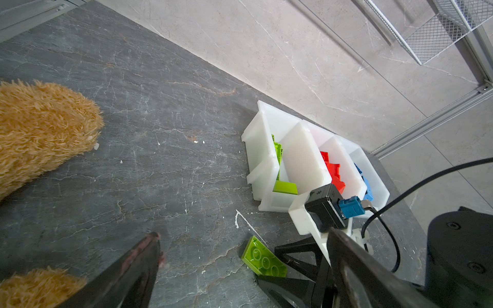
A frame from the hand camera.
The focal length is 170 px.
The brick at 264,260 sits 17.0 centimetres from the gripper's fingertips.
